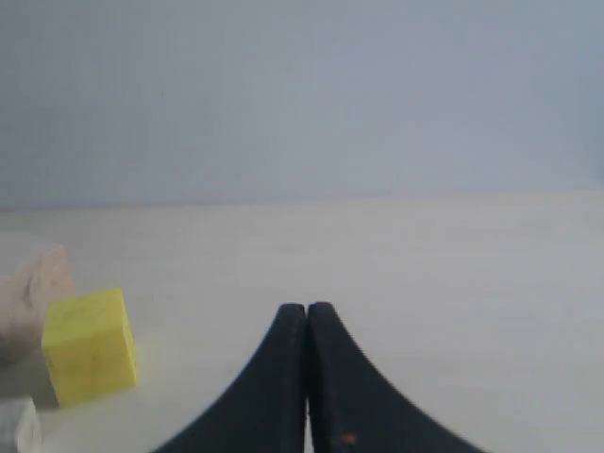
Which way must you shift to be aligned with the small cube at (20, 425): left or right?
Left
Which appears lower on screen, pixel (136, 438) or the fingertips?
Pixel (136, 438)
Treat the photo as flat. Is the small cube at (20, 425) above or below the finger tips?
Below
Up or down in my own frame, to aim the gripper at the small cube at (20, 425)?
Down
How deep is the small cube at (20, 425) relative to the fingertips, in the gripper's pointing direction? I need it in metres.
0.15 metres
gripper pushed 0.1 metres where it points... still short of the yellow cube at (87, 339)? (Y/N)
Y
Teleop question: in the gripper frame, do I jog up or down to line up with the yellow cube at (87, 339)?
Down
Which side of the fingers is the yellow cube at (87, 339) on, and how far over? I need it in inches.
Left: 6 inches
